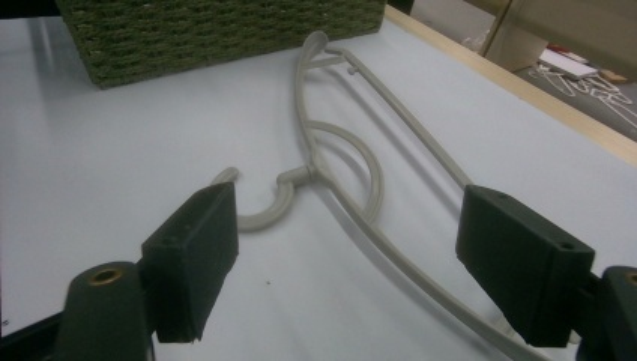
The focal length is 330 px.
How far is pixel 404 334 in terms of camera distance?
0.629 feet

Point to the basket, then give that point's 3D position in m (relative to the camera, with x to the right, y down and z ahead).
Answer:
(211, 29), at (-0.113, -0.160, 0.345)

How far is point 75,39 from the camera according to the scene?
0.298m

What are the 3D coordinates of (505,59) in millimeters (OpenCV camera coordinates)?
(1010, -652, 1748)

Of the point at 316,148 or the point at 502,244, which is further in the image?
the point at 316,148

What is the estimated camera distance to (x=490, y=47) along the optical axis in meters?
1.619

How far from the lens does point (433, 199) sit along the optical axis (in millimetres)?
267

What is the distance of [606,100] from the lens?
1.769 meters

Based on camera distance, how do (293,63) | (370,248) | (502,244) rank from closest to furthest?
(502,244) < (370,248) < (293,63)

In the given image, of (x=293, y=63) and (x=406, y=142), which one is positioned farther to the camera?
(x=293, y=63)

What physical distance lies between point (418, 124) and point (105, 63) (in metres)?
0.308

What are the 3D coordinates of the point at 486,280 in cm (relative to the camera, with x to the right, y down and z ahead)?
(4.4, 2.6, 8.6)

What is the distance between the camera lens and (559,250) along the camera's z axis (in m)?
0.065

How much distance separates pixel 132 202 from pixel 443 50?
0.471 m

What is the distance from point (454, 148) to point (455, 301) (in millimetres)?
165

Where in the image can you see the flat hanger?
(331, 173)

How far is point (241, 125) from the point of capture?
0.306m

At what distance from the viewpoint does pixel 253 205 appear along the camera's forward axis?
9.67 inches

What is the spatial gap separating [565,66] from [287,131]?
7.548ft
